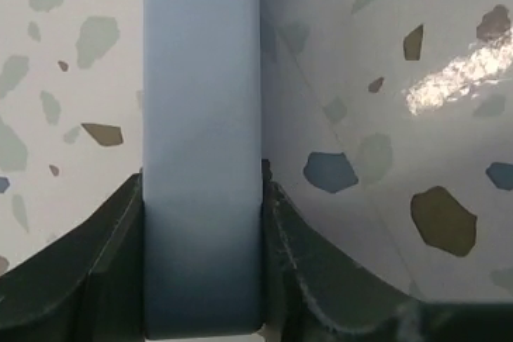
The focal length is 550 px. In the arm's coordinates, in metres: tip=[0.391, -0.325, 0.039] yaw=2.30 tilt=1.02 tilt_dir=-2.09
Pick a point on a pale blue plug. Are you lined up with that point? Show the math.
Pale blue plug: pixel (203, 38)
Spot straight below the gripper: (243, 185)
Gap right in the image ≈ 0.009 m, ignoring height (the point only appears left of the landing spot because of the viewpoint)
Gap up in the image ≈ 0.037 m
Image right, in the arm's axes = (cos(yaw), sin(yaw)) = (cos(2.30), sin(2.30)) = (-0.666, 0.746)
Image up, in the arm's axes = (-sin(yaw), cos(yaw)) = (-0.746, -0.666)
Move = gap right × image right + gap up × image up = 0.009 × (-0.666, 0.746) + 0.037 × (-0.746, -0.666) = (-0.034, -0.018) m
Goal = tip + move = (0.391, -0.325) + (-0.034, -0.018) = (0.357, -0.343) m
Length of the move = √((-0.034)² + (-0.018)²) = 0.038 m
Lined up (within 0.02 m)? 0.038 ≥ 0.02, so no
